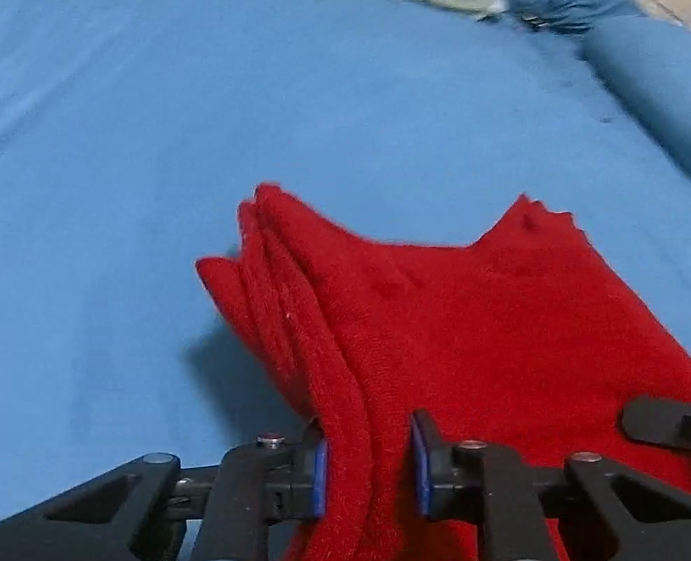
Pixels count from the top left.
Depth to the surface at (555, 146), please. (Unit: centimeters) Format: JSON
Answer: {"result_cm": 60.0}
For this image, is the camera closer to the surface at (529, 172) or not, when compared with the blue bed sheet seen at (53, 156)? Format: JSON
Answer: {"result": false}
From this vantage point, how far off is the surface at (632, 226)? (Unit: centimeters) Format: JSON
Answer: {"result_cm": 51.2}
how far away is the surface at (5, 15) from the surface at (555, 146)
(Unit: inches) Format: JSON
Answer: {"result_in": 26.3}
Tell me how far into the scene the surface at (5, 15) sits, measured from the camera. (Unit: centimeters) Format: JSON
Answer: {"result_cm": 42.3}
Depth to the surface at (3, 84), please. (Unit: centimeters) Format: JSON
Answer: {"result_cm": 34.2}
